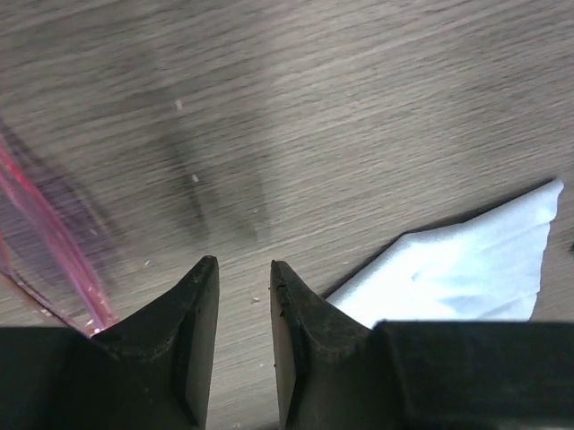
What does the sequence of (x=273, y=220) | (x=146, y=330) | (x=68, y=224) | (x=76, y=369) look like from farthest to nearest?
1. (x=273, y=220)
2. (x=68, y=224)
3. (x=146, y=330)
4. (x=76, y=369)

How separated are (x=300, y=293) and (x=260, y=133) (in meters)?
0.06

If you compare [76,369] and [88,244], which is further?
[88,244]

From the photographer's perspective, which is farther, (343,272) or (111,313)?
(343,272)

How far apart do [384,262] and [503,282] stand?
83 mm

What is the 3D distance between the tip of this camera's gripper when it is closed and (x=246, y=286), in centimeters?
2.8

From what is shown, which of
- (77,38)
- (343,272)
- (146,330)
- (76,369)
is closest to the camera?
(76,369)

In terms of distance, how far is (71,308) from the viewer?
153 mm

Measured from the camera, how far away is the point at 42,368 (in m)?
0.03

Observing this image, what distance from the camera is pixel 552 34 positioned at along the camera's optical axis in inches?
5.59

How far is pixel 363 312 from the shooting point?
202 millimetres

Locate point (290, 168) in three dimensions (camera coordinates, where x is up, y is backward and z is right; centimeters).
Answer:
(1.7, -14.4, 0.1)

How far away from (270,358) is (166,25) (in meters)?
0.17

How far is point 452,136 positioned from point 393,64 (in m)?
0.04

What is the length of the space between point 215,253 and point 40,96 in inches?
3.30

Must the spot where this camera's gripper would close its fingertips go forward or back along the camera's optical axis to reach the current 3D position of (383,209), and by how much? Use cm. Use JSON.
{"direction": "forward", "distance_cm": 2.0}

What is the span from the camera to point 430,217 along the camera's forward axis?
0.18 metres

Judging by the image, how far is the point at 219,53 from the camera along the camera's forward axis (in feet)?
0.37

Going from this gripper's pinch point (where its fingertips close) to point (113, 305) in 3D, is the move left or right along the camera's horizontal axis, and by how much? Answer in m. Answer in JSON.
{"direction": "left", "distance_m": 0.057}

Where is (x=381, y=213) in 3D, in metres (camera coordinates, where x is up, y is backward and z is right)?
(0.001, -0.169, 0.040)

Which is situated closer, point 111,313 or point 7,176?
point 7,176

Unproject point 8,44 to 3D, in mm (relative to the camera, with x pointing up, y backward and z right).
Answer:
(46, -97, -75)

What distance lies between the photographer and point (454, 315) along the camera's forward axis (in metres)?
0.23

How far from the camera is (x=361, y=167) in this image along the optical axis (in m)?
0.15

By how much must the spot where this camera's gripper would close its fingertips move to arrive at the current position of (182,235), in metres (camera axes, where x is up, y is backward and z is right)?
(0.011, 0.001, -0.023)

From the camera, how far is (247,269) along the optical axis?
0.17 m

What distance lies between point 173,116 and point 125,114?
15 millimetres
